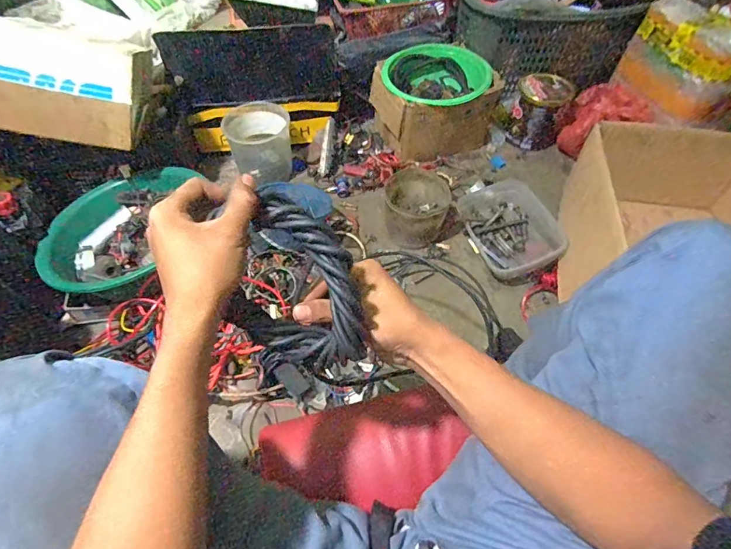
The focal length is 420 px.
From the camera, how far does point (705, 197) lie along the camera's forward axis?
96.3cm

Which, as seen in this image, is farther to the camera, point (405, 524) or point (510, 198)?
point (510, 198)

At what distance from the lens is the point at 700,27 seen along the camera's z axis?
0.915 m

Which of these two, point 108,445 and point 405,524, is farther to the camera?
point 405,524

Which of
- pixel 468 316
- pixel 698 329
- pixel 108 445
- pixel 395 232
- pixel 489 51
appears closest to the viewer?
pixel 108 445

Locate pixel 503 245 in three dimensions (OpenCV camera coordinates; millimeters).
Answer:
(314, -69, 979)

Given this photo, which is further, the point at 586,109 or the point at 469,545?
the point at 586,109

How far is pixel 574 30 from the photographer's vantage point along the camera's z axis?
1.034m

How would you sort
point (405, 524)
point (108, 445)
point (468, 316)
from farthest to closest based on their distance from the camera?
point (468, 316), point (405, 524), point (108, 445)

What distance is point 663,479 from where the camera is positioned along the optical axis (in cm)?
34.7

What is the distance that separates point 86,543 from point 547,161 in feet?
4.006

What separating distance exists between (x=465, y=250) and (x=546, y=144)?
0.428 metres

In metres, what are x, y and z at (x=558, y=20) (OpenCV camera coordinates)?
(0.467, -0.619, 1.025)

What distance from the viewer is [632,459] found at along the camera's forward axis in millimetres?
357

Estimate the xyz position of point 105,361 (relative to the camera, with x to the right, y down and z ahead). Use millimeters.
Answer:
(-217, 72, 349)

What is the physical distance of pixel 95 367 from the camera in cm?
33.9

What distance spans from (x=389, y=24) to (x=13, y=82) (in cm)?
85.3

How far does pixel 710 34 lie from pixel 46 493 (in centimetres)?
129.4

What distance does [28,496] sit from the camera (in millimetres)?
276

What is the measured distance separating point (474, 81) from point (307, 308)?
945 millimetres

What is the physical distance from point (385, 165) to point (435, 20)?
418 millimetres

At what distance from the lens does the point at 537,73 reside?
1.112 meters

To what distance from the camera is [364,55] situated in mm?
1131
